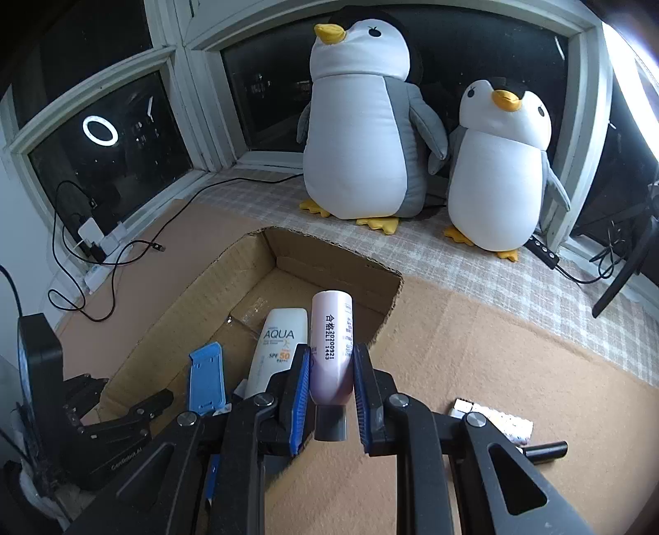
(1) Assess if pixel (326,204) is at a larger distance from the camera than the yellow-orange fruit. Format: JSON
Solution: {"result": null}
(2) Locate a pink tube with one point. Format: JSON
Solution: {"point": [331, 353]}
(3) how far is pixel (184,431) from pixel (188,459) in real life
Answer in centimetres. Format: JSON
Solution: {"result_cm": 1.1}
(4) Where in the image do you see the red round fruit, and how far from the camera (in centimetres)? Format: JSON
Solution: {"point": null, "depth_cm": null}
